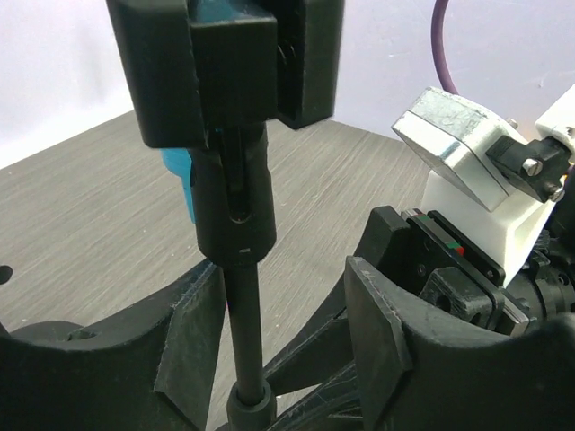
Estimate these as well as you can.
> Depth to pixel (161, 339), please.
7.6 cm
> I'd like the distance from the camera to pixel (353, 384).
16.8 cm
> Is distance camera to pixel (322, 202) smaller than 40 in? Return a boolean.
true
